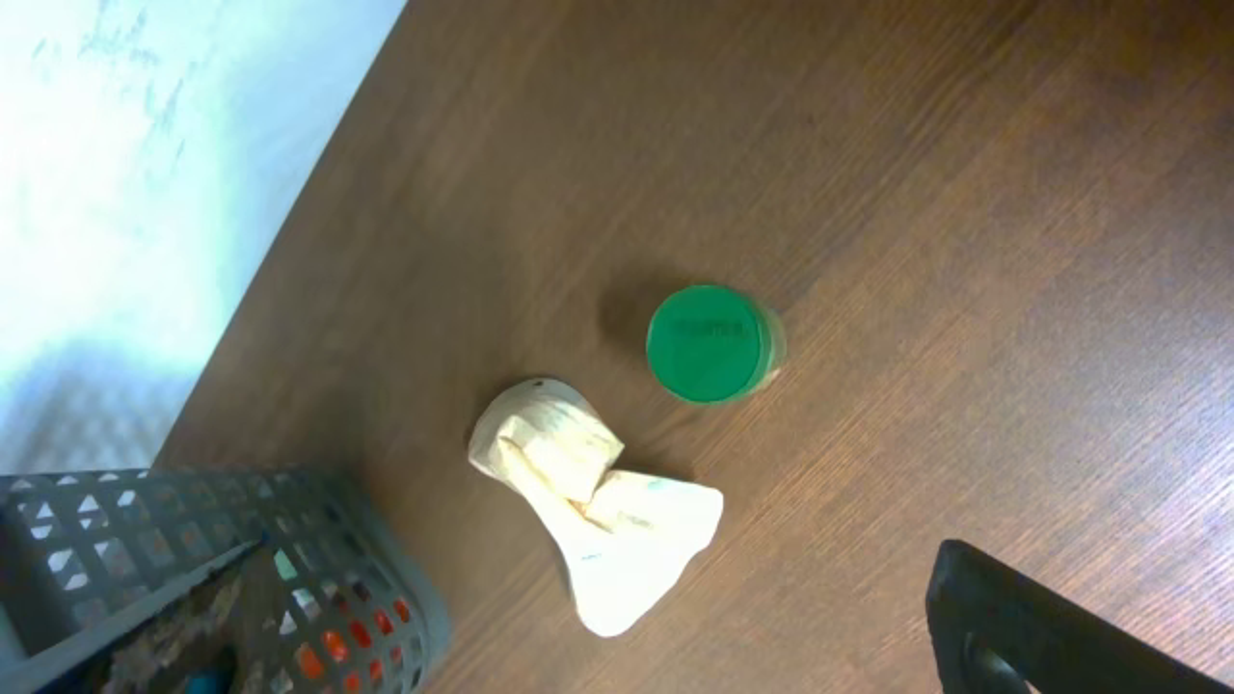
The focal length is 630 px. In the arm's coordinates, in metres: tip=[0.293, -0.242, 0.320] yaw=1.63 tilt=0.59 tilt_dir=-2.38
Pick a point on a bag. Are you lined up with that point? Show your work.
Bag: at (587, 511)
Going straight down, the gripper lands at: (822, 407)
Error right in the picture ~ -0.139 m
Error up in the picture ~ -0.069 m
Picture right, in the arm's axes = (cos(yaw), sin(yaw)) = (cos(1.63), sin(1.63)) = (-0.059, 0.998)
Picture up, in the arm's axes = (-sin(yaw), cos(yaw)) = (-0.998, -0.059)
Move = error right * picture right + error up * picture up = -0.139 * (-0.059, 0.998) + (-0.069) * (-0.998, -0.059) = (0.077, -0.135) m
Target = tip + move = (0.293, -0.242) + (0.077, -0.135) = (0.370, -0.377) m
Distance to move = sqrt(0.077**2 + (-0.135)**2) = 0.155 m
Lined up (within 0.02 m)? 0.155 >= 0.02, so no
